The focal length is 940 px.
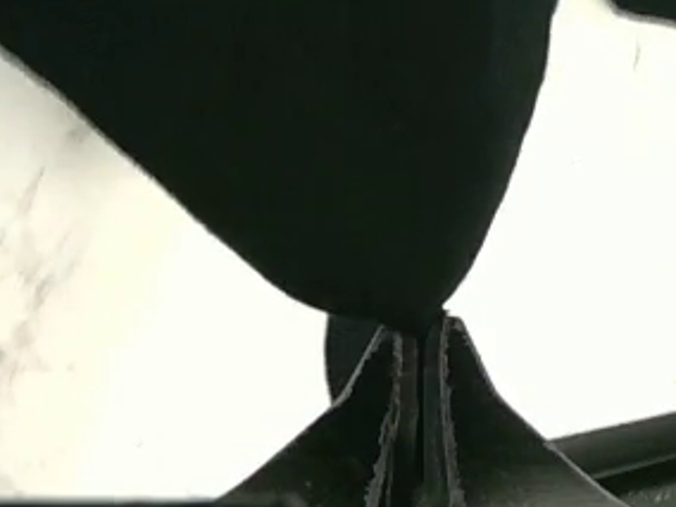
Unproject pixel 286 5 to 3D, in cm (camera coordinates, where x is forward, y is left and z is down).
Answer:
(22.6, 1.2, -6.0)

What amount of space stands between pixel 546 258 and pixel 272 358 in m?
0.120

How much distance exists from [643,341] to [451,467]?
35.6cm

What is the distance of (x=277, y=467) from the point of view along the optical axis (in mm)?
89

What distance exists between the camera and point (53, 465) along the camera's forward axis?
0.323m

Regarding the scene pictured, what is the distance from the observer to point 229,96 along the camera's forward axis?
0.758 ft

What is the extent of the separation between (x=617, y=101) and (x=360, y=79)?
18.2 cm

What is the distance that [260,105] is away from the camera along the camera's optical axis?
228mm

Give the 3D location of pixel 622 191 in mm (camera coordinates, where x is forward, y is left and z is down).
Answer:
(384, -120, -26)

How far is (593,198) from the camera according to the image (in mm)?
379

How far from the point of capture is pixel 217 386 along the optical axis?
0.339 metres

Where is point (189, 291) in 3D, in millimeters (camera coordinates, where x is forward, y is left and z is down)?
(323, 50, 13)

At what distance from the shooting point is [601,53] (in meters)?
0.358

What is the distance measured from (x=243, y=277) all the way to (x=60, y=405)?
0.238 feet

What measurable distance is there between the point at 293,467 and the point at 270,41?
0.157 meters

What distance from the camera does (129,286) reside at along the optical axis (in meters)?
0.314

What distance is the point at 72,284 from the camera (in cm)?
30.6
